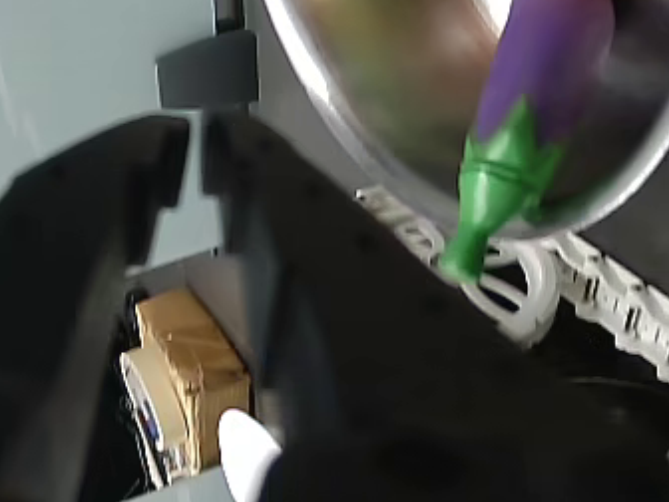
In the actual world, point column 218, row 28 is how far from point column 42, row 8? Tell me briefly.
roughly 12.6 cm
Which one's further back, point column 548, row 307 or point column 10, row 46? Tell me briefly.
Point column 10, row 46 lies farther out.
Looking at this photo, what's the depth of point column 42, row 8? Tell me briefly.
Around 51.7 cm.
Is point column 204, row 329 in excess of 160 cm from the lens? True or false?
False.
